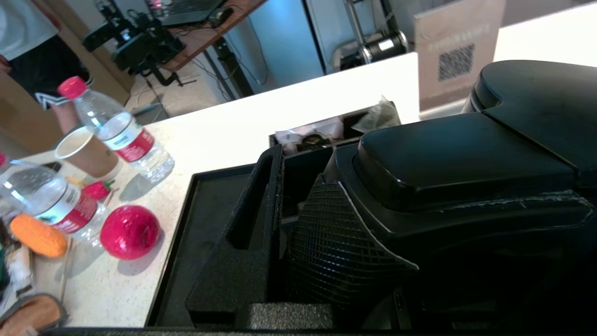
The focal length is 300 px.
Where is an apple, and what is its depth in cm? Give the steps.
Position in the image: (129, 231)
Edges: (109, 215), (151, 250)
Size in the image = sqrt((151 - 109)^2 + (250 - 215)^2) = 55 px
Actual size: about 7.8 cm
Depth = focal length * actual size / size in the image = 300 * 7.8 / 55 = 42.5 cm
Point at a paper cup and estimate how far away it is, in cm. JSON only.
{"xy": [86, 151], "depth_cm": 56.4}
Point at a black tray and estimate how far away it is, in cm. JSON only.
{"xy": [205, 223], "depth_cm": 46.8}
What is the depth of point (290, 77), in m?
2.12
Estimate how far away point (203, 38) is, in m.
1.10
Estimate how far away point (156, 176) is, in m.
0.57
